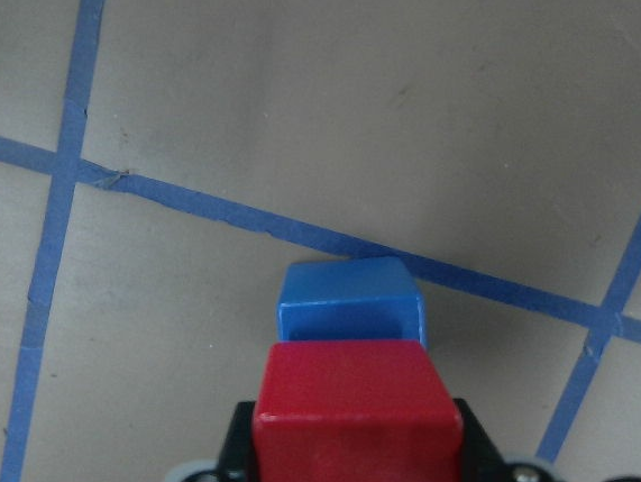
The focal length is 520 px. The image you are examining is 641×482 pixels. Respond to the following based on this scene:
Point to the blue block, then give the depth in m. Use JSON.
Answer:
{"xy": [349, 299], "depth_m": 0.174}

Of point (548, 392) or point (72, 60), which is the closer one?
point (72, 60)

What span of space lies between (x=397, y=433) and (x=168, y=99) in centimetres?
15.4

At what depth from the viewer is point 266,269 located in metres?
0.22

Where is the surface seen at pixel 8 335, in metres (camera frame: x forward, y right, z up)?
(0.231, -0.140, -0.042)

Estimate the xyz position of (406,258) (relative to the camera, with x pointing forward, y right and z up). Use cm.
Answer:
(22.0, 3.7, -0.8)

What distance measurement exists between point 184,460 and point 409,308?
0.468 ft

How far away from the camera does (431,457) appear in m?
0.13

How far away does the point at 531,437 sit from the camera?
0.24 metres

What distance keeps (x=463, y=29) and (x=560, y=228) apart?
0.09 metres

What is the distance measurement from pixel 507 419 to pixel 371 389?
13.1 centimetres

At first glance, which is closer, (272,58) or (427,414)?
(427,414)

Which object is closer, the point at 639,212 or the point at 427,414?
the point at 427,414

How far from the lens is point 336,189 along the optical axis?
0.21 meters

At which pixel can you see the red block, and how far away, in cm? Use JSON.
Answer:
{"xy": [354, 415], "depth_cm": 12.6}

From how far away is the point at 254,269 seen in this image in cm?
22.3

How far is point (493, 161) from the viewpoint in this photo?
21.1cm

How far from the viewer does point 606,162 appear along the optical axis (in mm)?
211

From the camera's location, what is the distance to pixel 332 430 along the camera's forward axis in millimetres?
125
